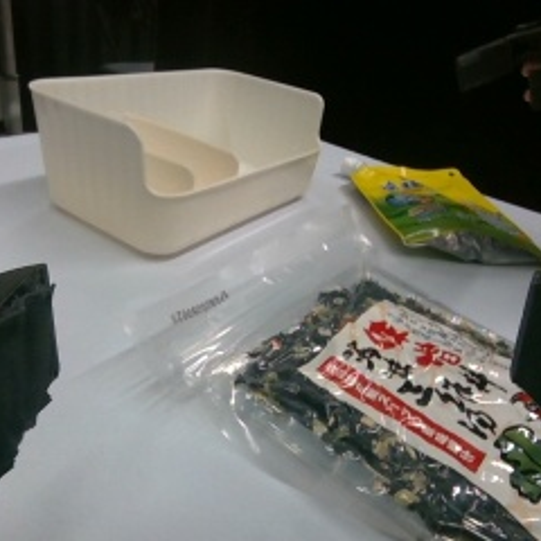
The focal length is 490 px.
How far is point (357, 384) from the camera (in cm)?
22.8
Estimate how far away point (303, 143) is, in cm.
47.0
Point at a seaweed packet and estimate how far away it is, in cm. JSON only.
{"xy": [440, 215], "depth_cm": 41.3}
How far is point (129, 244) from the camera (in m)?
0.34
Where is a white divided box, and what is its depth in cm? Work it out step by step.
Position in the image: (181, 149)
Edge pixels: (46, 169), (316, 154)
Apparent span = √((316 - 46)² + (169 - 154)²) = 270 px
Physical span ≈ 22.5 cm
Depth = focal length · physical span / apparent span = 490 · 22.5 / 270 = 40.8 cm
